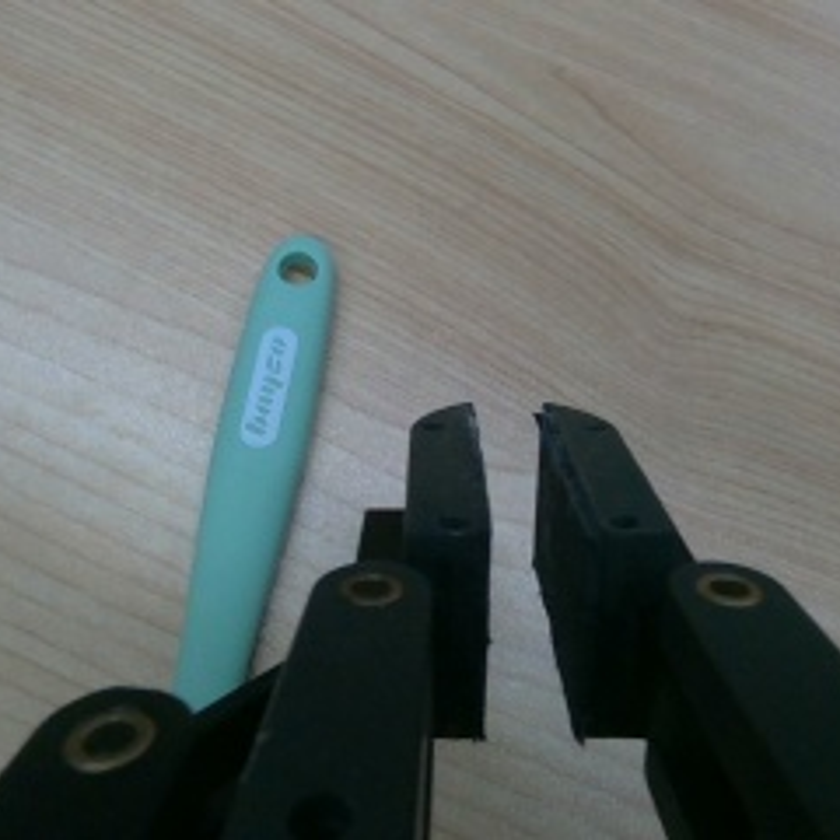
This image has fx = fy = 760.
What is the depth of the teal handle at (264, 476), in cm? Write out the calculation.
True span ~ 1.6 cm
Edges: (212, 464), (298, 484)
Span in the image = sqrt((298 - 212)**2 + (484 - 464)**2) = 88 px
Depth = focal length * true span / span in the image = 760 * 1.6 / 88 = 13.8 cm
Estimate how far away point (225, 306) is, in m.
0.158
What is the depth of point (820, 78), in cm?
19.3
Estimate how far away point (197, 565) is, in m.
0.140
